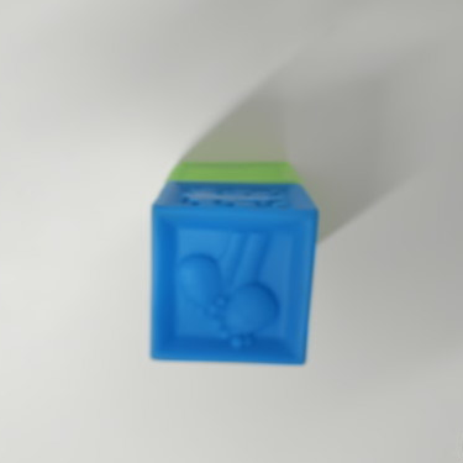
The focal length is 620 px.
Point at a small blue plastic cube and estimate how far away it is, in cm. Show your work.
Location: (233, 245)
Opposite edges: (154, 271), (312, 273)
Apparent size = sqrt((312 - 154)**2 + (273 - 271)**2) = 158 px
Real size ~ 5.1 cm
Distance = focal length * real size / apparent size = 620 * 5.1 / 158 = 20.0 cm
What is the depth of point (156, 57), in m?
0.285
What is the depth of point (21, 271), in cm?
31.6
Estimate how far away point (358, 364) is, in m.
0.328
